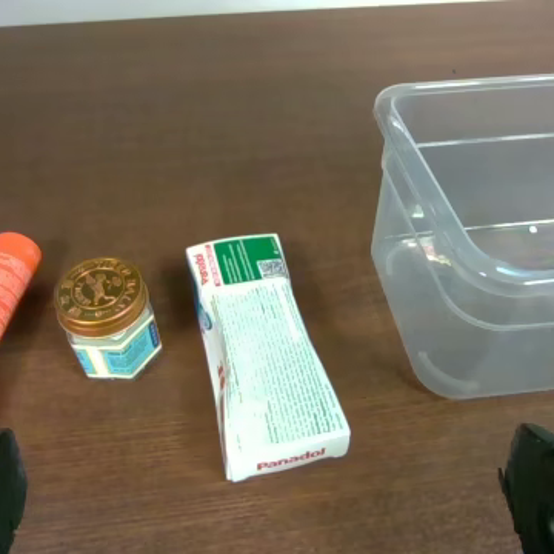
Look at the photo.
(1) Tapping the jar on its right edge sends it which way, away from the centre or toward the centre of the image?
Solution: Away from the centre.
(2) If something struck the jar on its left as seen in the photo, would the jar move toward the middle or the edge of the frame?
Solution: The middle.
